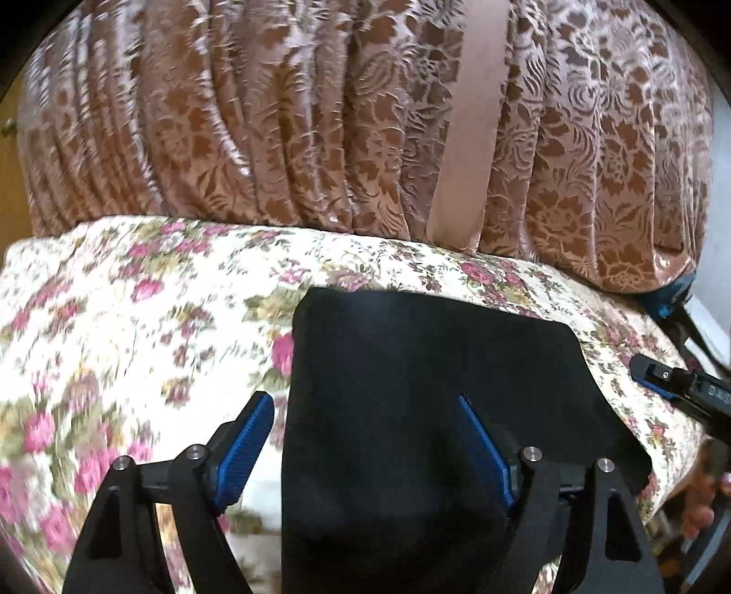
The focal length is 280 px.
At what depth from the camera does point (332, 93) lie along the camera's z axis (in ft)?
1.133

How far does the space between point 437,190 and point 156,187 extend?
57.2 centimetres

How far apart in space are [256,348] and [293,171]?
351 mm

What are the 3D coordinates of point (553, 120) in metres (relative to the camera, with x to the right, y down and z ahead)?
(0.409, -0.424, 0.382)

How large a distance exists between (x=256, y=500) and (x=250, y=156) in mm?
500

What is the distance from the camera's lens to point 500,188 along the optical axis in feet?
1.583

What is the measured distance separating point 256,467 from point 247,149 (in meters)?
0.480

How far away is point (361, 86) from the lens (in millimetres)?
347

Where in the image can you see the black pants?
(425,379)

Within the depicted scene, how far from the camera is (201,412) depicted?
0.645 feet

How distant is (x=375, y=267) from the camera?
0.427 metres

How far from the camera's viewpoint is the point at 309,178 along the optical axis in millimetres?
460

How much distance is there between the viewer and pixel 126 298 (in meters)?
0.284

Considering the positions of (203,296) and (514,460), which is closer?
(514,460)

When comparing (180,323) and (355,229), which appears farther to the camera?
(355,229)

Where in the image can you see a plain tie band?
(470, 132)

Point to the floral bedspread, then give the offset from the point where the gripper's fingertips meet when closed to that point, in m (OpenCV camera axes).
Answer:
[137,292], offset (-0.314, -0.072, 0.168)

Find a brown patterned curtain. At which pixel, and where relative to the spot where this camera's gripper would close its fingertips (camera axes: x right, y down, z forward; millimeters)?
(320, 127), offset (-71, -357, 261)

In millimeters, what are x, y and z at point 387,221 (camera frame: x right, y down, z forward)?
(48, -189, 526)

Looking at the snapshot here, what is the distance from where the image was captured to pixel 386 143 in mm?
396

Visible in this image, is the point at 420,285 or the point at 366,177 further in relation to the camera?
the point at 366,177
